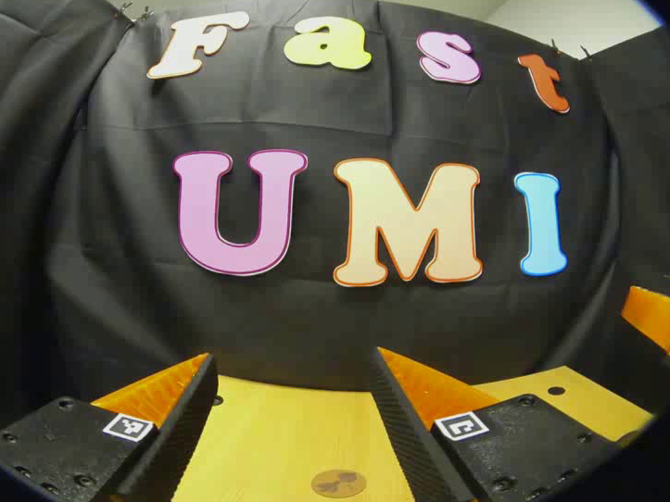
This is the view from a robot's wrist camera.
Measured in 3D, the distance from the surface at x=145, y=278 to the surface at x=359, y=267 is 0.478 meters.
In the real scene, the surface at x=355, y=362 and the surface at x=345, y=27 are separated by 1.012 meters, point to point.
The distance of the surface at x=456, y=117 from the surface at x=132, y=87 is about 0.884 meters.
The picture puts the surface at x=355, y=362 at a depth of 0.640 meters.
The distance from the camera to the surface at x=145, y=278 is 0.572 meters.
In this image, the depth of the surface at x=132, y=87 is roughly 0.556 meters.
